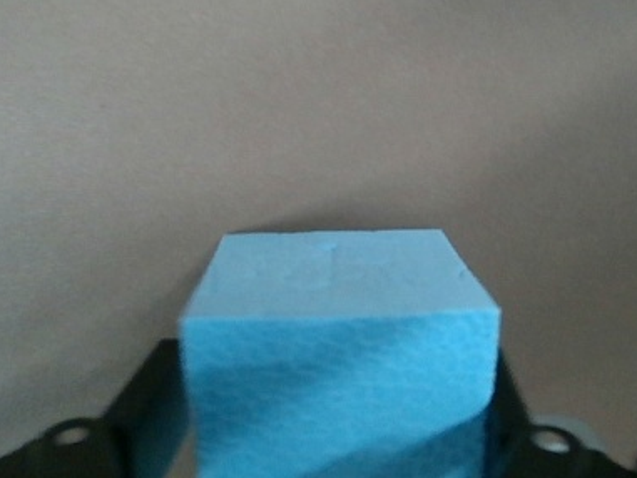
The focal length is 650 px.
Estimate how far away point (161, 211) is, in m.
0.17
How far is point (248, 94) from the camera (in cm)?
16.7
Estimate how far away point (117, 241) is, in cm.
16.6
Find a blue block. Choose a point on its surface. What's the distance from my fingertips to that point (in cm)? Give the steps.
Where the fingertips would meet: pixel (329, 395), depth ≈ 16.4 cm
Blue block: pixel (340, 351), depth ≈ 12.2 cm
Forward = object depth - fingertip depth = 12.2 - 16.4 = -4.2 cm
Right of the fingertips ≈ 0.5 cm
Down from the fingertips ≈ -2.4 cm
Total distance = √(forward² + right² + down²) = √((-4.2)² + 0.5² + (-2.4)²) = 4.9 cm
